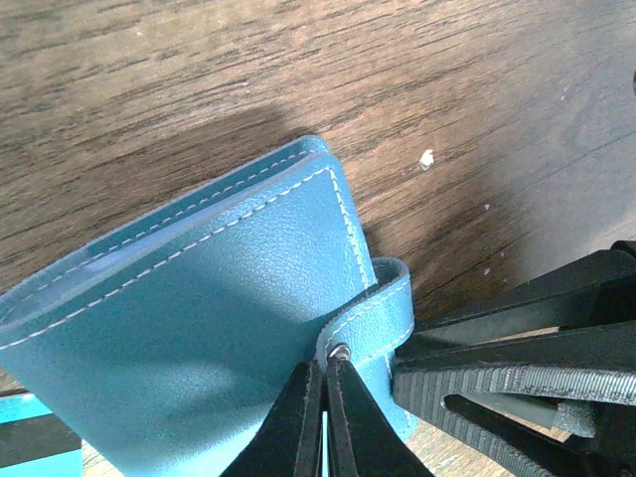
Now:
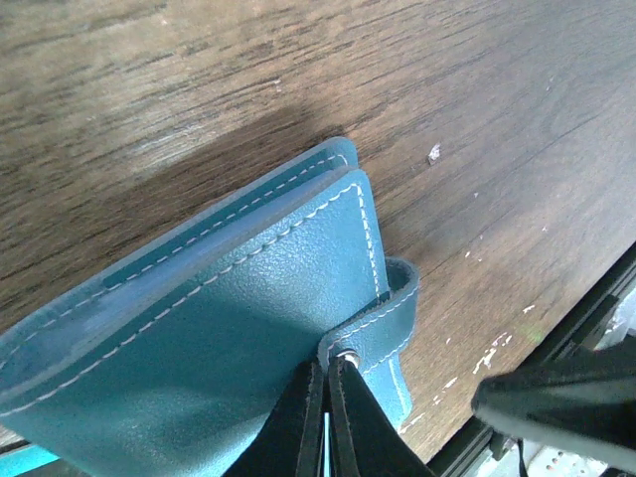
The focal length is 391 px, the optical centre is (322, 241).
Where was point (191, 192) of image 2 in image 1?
[169, 178]
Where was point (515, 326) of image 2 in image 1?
hidden
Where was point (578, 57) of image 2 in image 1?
[598, 66]
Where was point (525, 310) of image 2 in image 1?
hidden
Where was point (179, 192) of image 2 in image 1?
[158, 177]
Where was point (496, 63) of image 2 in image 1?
[489, 70]
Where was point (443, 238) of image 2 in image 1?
[452, 251]
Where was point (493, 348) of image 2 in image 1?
hidden
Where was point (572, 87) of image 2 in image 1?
[597, 98]
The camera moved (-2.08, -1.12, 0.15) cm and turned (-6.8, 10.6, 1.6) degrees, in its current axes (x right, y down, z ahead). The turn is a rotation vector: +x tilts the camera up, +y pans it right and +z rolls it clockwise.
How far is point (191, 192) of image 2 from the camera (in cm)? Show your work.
Same point in image 1: (169, 178)
Lens distortion: small
Without the rotation = (169, 178) rotated by (6.8, -10.6, -1.6) degrees = (69, 126)
Disparity in x = 69 - 191 = -122 px
Pixels from centre = 69 - 322 = -253 px
Depth = (focal length * move right - pixels from centre * move ahead) / disparity = (391 * (-2.08) - (-253) * 0.15) / (-122) = (-813.28 - (-37.95)) / (-122) = -775.33 / (-122) = 6.4 cm
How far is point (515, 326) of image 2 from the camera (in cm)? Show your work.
Same point in image 1: hidden, so can't triangulate
Depth ~ 21.7 cm
